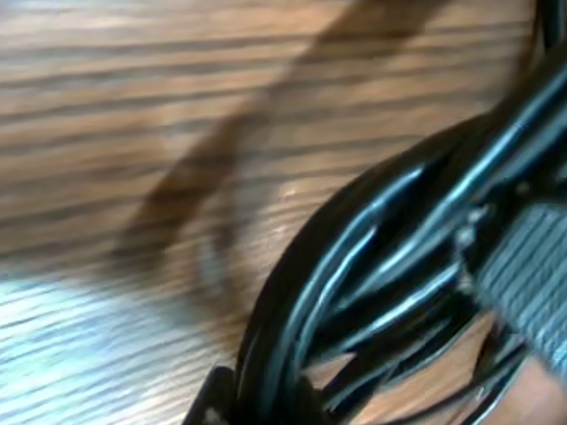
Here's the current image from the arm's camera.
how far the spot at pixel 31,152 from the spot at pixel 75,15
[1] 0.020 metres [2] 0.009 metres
1
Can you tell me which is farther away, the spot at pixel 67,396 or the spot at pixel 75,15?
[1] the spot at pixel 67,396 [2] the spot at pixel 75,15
1
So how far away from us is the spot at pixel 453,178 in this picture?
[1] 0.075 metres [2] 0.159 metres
1
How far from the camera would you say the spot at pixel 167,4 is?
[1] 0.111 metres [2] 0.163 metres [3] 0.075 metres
3
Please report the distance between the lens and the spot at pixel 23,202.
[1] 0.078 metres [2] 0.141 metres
1
